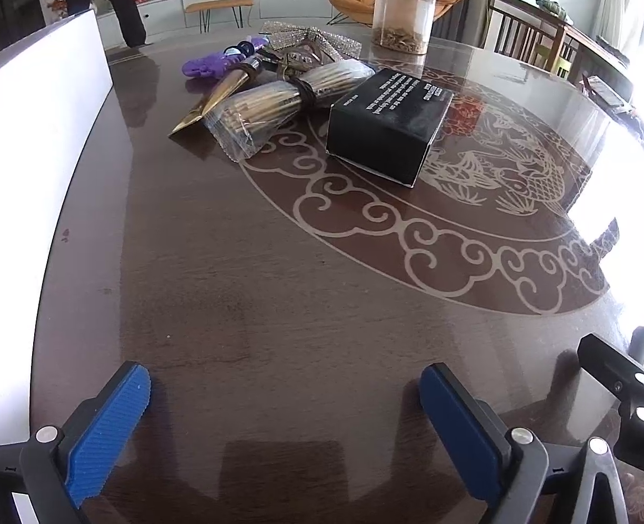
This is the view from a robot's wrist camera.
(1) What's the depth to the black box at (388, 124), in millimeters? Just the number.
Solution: 157
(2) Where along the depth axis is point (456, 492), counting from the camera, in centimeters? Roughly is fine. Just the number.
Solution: 9
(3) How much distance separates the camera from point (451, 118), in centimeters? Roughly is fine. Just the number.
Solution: 25
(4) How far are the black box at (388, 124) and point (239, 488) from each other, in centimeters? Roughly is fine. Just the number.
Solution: 17
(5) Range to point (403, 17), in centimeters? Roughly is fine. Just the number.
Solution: 33
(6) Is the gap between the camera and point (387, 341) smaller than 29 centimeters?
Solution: yes
